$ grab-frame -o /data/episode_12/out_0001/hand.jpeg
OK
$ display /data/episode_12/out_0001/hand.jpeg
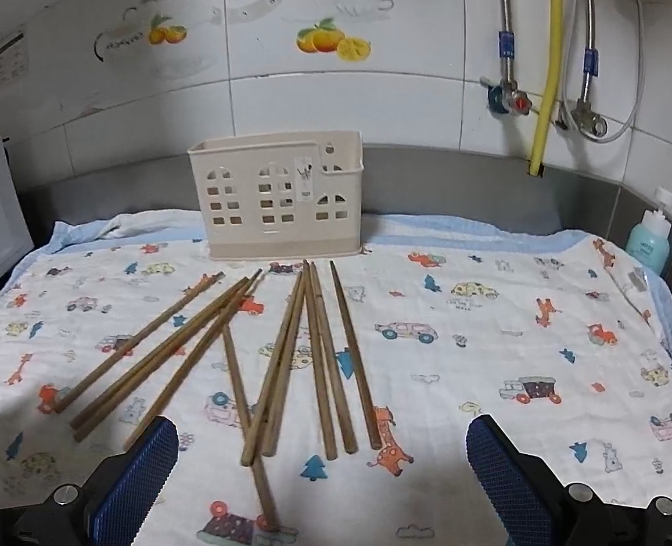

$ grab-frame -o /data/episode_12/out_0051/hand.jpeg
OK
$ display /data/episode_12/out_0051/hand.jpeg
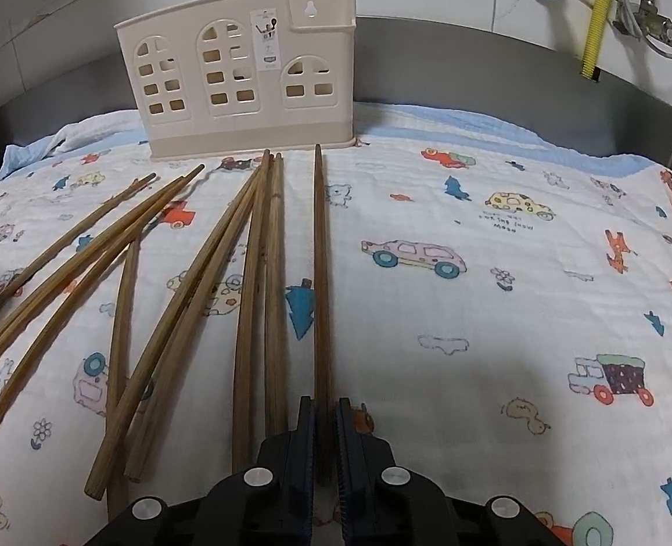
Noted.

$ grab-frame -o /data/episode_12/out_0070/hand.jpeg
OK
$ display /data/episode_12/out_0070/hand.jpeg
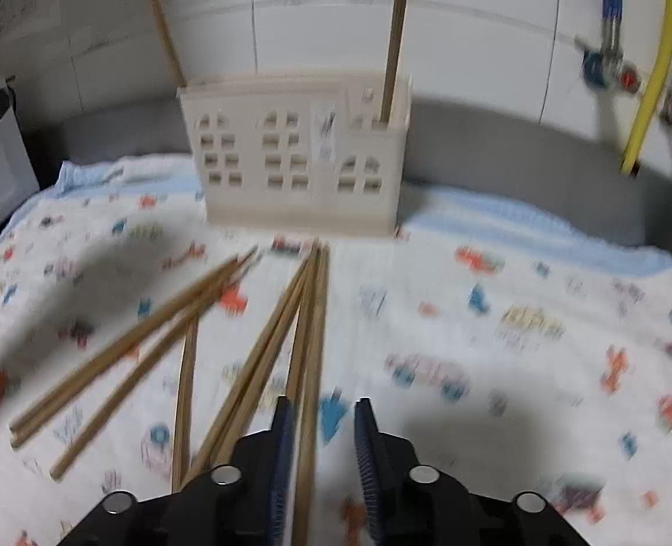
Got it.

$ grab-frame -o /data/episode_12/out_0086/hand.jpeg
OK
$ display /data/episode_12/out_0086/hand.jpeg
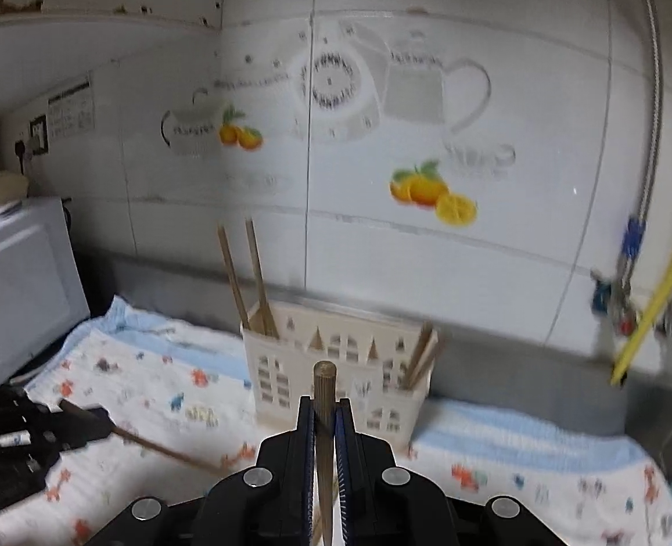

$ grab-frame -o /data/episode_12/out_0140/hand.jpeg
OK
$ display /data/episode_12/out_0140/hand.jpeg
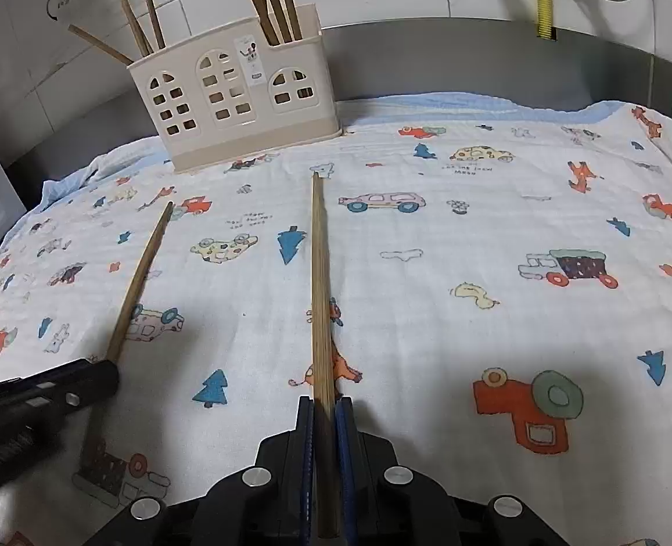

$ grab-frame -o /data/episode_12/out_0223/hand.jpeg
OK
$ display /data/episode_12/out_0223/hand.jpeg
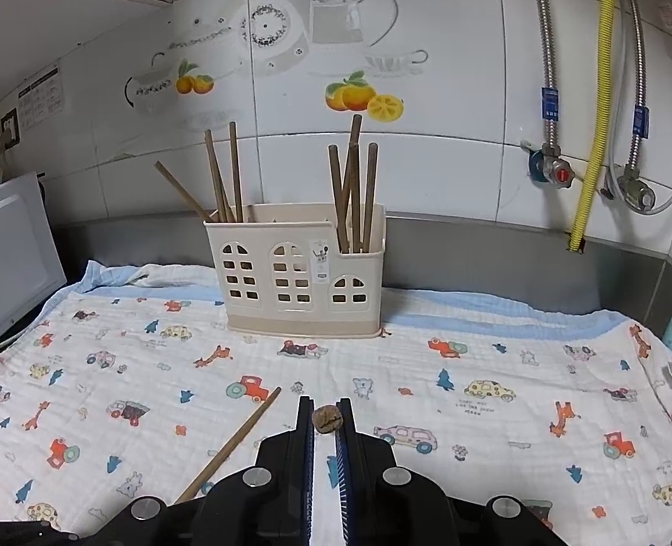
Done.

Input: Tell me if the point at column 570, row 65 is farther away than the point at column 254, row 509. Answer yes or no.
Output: Yes
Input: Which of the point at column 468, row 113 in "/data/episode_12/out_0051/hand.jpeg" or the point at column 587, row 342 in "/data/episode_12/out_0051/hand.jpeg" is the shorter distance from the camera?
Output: point at column 587, row 342 in "/data/episode_12/out_0051/hand.jpeg"
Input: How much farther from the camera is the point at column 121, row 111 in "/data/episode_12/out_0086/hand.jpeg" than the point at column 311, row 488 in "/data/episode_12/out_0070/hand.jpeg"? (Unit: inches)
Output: 11.8
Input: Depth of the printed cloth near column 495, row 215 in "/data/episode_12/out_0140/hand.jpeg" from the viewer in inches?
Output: 7.9
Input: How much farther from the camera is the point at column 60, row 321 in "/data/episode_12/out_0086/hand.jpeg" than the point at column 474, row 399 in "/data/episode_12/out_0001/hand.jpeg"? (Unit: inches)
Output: 10.1
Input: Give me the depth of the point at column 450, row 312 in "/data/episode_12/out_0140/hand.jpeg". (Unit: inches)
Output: 5.9
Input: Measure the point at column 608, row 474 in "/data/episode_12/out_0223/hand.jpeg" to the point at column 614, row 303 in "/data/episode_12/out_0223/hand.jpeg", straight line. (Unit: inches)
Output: 12.6
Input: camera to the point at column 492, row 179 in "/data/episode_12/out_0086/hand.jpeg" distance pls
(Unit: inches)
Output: 13.9
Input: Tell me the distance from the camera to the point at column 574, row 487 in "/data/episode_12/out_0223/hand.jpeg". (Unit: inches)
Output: 8.2
